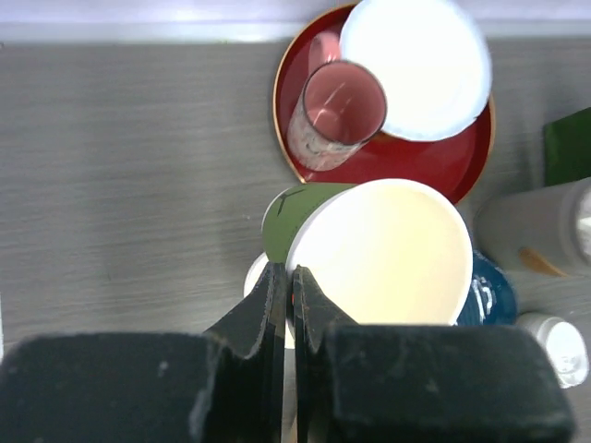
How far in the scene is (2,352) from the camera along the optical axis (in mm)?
392

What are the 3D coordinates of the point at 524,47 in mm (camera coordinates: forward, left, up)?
(544, -346, 267)

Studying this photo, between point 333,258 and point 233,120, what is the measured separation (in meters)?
0.306

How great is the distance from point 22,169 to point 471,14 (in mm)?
639

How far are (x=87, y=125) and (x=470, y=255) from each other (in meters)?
0.440

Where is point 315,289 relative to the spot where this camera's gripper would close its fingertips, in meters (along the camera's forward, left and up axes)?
(-0.041, -0.009, -0.001)

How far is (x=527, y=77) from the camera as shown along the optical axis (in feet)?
1.763

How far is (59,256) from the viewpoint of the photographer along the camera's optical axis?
1.343 feet

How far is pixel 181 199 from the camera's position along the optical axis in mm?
438

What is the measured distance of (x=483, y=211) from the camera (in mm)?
498

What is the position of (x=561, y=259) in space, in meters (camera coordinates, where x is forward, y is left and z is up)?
(0.376, -0.279, -0.038)

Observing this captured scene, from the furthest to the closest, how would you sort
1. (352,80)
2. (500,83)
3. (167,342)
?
(500,83)
(352,80)
(167,342)

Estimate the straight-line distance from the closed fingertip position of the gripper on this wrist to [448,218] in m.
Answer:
0.072

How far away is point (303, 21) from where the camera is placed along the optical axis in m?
0.478

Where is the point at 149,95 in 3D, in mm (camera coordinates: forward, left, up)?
(441, 180, 157)

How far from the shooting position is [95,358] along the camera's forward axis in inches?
1.26

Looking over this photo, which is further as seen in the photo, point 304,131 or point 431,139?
point 431,139

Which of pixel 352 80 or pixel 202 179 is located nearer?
pixel 352 80

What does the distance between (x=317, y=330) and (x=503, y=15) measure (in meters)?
0.655

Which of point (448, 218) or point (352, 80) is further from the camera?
point (352, 80)

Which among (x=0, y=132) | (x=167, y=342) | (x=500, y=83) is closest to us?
(x=167, y=342)

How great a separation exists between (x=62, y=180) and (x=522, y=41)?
67.0 centimetres

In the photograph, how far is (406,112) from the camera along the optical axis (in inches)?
18.45

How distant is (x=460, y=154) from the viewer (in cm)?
50.2

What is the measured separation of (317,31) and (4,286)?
47.8 cm

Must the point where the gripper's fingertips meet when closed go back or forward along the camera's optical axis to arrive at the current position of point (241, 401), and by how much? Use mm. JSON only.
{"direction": "back", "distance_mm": 103}

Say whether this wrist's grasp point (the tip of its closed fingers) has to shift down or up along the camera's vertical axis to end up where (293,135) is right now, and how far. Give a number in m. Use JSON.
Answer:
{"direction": "up", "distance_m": 0.118}
